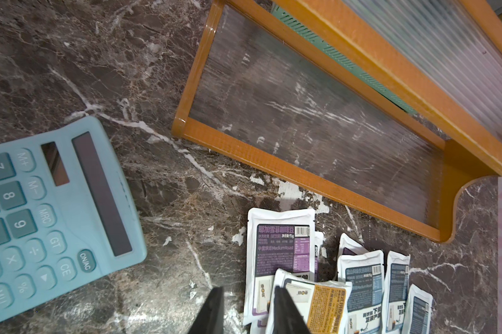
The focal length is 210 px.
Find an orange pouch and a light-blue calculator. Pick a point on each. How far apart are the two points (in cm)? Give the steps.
Orange pouch: at (322, 313), depth: about 24.8 cm
Light-blue calculator: at (42, 215), depth: about 15.8 cm
Difference in the image plane: about 27.7 cm
Depth difference = 24.8 - 15.8 = 9.0 cm
Straight-line distance = sqrt(difference in the image plane^2 + depth difference^2) = sqrt(27.7^2 + 9.0^2) = 29.1 cm
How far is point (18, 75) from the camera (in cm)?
17.9
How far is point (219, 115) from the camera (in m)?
0.247
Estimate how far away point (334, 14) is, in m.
0.112
